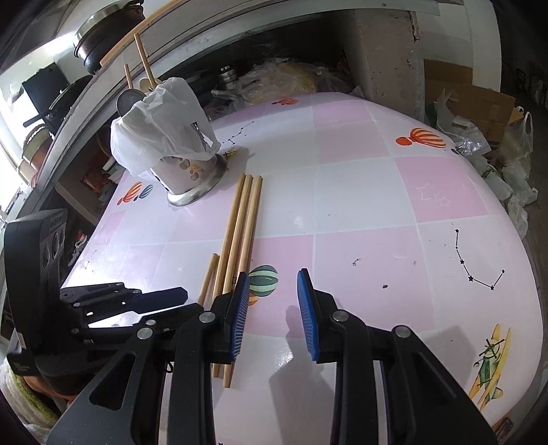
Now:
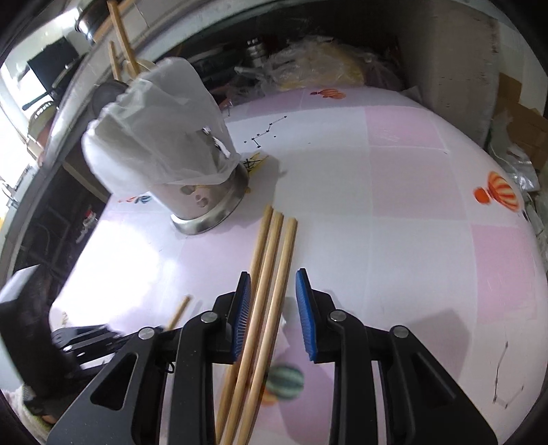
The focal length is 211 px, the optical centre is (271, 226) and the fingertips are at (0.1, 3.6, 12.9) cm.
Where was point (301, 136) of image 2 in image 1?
[264, 131]
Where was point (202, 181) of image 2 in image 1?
[195, 156]
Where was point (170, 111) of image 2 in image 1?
[177, 107]
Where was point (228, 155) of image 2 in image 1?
[211, 145]
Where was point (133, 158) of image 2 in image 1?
[149, 139]
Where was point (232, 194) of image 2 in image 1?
[214, 175]
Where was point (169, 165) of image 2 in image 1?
[174, 143]
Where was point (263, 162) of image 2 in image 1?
[237, 152]
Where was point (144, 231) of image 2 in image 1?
[144, 213]
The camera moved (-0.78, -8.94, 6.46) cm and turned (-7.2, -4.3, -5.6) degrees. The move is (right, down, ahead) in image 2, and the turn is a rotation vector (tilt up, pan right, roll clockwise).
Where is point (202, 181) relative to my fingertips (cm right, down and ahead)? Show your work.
In image 1: (195, 156)
Lens distortion: too large to triangulate
Depth ≈ 18.2 cm
Right of the camera ≈ -6.3 cm
Down from the camera ≈ -4.1 cm
From the fingertips = (right, down, depth) - fingertips = (-6.3, -4.1, 18.2) - (0.1, 3.6, 12.9) = (-6.4, -7.7, 5.3) cm
If I closed now, would that point be between the fingertips? no
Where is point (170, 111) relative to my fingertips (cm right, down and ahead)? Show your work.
In image 1: (177, 107)
Lens distortion: too large to triangulate
Depth ≈ 12.6 cm
Right of the camera ≈ -7.5 cm
Down from the camera ≈ -8.5 cm
From the fingertips = (right, down, depth) - fingertips = (-7.5, -8.5, 12.6) - (0.1, 3.6, 12.9) = (-7.6, -12.1, -0.3) cm
If I closed now, would that point be between the fingertips? no
